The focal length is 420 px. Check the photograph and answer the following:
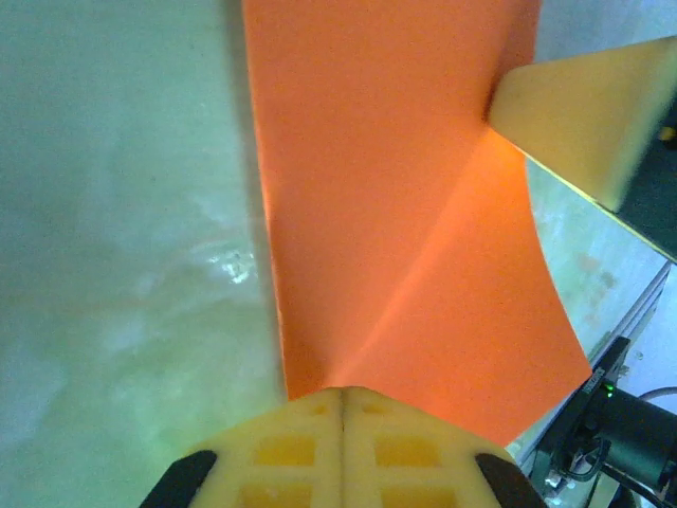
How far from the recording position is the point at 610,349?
40.0cm

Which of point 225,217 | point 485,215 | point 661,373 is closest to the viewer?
point 225,217

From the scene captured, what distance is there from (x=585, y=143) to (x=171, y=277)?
0.089 meters

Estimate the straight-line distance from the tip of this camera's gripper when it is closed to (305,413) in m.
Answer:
0.020

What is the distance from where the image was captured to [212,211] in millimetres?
64

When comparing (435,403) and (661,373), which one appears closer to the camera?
(435,403)

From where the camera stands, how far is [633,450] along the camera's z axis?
12.66 inches

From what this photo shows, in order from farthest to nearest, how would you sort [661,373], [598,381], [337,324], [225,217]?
1. [661,373]
2. [598,381]
3. [337,324]
4. [225,217]

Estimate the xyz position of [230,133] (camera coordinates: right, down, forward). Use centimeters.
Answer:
(-1.6, -1.8, 6.2)

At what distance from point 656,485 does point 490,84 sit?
0.360 meters

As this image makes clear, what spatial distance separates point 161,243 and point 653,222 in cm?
9.7

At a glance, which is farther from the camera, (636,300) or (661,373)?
(661,373)

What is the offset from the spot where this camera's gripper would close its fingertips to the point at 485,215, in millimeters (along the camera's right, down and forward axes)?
(43, -41, 30)

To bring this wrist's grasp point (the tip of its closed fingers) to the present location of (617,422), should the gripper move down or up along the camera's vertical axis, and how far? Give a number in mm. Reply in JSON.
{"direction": "down", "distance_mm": 107}

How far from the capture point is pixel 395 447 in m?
0.071

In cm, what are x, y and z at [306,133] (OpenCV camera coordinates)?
(-0.6, -2.1, 7.2)

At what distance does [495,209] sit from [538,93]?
1.53 inches

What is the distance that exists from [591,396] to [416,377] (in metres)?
0.304

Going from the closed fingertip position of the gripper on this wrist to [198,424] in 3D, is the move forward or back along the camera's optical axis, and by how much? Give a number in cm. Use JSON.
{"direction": "back", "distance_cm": 2.0}

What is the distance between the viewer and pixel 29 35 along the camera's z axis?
4.3 cm

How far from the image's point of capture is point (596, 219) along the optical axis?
0.222 metres

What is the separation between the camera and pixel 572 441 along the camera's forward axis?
0.337 metres

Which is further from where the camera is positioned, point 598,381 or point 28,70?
point 598,381

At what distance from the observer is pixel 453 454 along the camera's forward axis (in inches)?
2.50

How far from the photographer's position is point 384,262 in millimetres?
99

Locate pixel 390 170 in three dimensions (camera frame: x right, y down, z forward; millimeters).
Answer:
(11, -18, 91)

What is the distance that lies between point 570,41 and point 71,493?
17.3 cm
